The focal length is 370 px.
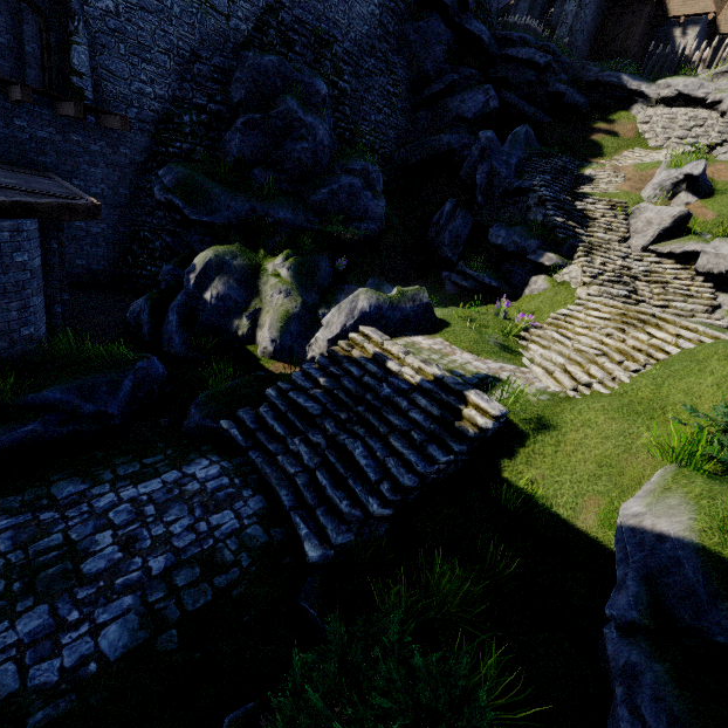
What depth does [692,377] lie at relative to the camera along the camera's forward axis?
6975mm

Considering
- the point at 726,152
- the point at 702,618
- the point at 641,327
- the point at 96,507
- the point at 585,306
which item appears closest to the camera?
the point at 702,618

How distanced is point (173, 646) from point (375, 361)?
5.76m

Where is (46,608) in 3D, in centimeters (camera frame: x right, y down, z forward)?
(-367, 282, 432)

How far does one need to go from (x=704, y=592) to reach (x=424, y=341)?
23.0 feet

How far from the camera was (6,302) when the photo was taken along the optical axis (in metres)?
7.13

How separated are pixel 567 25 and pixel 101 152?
107ft

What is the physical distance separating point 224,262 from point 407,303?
20.4ft

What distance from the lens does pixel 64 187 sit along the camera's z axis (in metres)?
10.4

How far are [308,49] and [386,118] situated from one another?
5.82 meters

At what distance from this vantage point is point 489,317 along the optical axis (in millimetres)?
11841

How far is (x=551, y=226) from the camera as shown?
14737 mm

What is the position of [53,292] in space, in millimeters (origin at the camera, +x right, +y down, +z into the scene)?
(-7233, -1673, 8725)

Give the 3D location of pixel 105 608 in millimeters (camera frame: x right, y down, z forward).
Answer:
(-3044, 2880, 4408)

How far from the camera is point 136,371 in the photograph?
26.2 ft

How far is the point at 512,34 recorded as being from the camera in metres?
22.3

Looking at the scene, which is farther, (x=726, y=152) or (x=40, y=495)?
(x=726, y=152)

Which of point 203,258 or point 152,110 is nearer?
point 203,258

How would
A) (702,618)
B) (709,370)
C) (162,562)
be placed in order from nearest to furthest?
(702,618), (162,562), (709,370)

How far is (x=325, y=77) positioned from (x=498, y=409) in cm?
1956

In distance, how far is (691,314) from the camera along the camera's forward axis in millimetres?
11184

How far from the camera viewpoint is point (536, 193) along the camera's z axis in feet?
53.4
